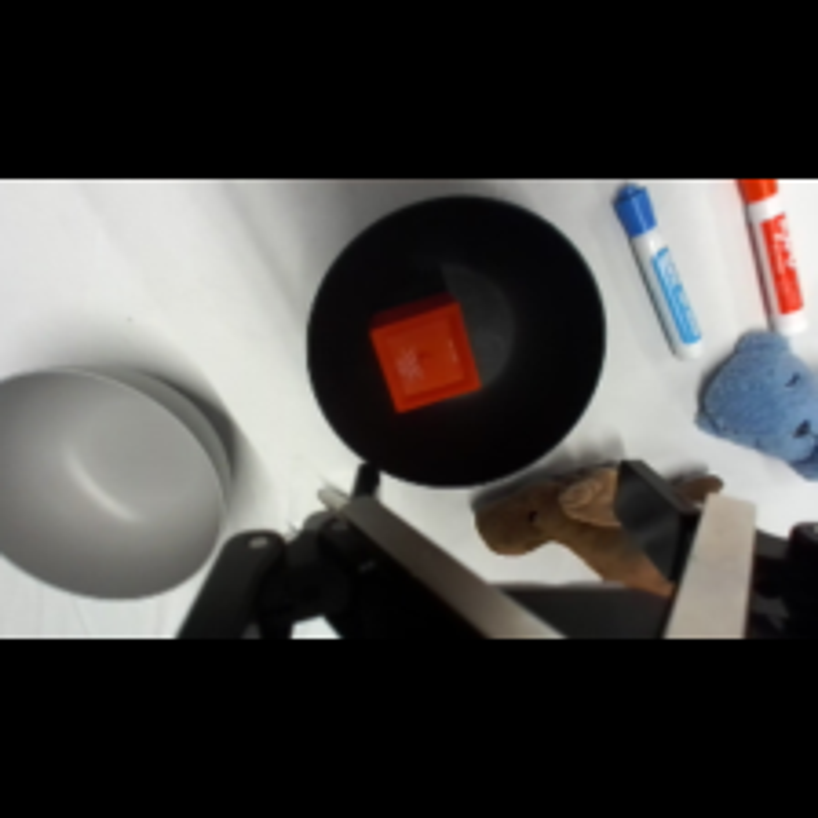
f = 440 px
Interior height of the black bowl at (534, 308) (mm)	57 mm
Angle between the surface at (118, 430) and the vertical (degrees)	88 deg
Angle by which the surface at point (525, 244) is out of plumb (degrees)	24 deg
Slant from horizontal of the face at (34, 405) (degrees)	63 deg
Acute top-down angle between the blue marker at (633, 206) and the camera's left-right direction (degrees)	59 deg
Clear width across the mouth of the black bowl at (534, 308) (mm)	163 mm
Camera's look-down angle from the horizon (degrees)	70 deg
